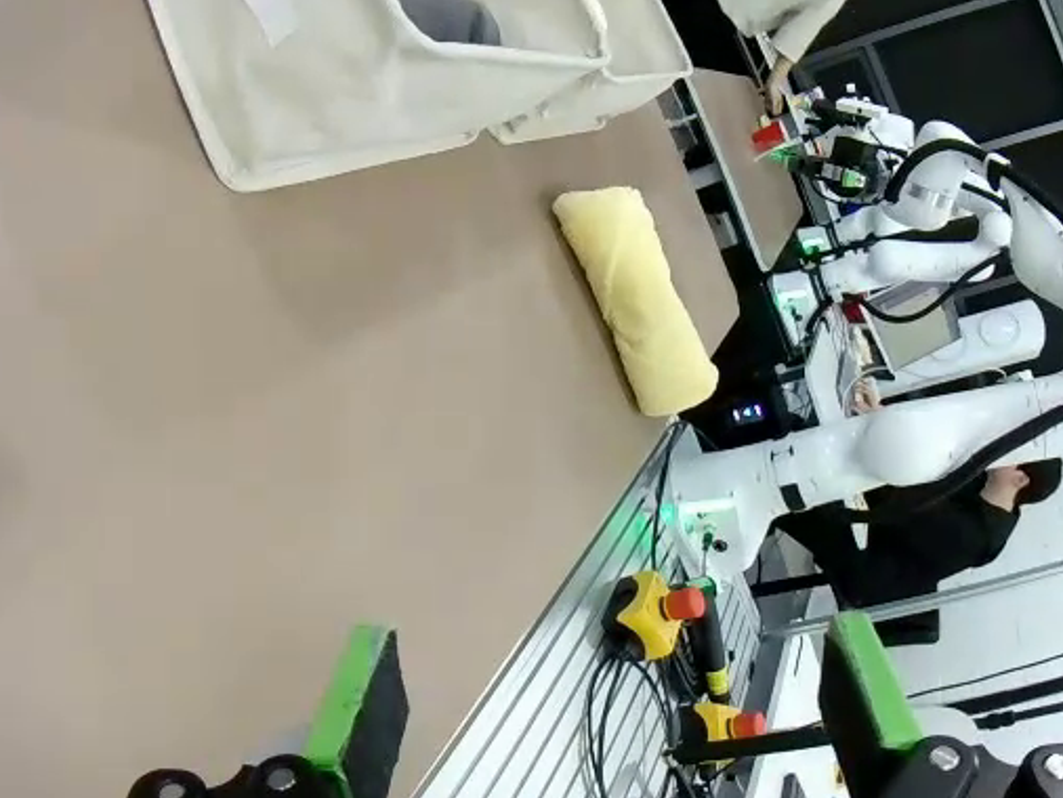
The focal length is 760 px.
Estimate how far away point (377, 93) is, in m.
0.323
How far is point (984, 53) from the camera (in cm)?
371.6
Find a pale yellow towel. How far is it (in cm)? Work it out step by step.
Pixel: (635, 295)
Endpoints: (592, 190), (686, 410)
Apparent size = √((686 - 592)² + (410 - 190)²) = 239 px
True size ≈ 21.6 cm
Distance = focal length · true size / apparent size = 760 · 21.6 / 239 = 68.7 cm
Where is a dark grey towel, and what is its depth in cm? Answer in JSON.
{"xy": [446, 11], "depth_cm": 44.7}
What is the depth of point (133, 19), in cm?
30.5
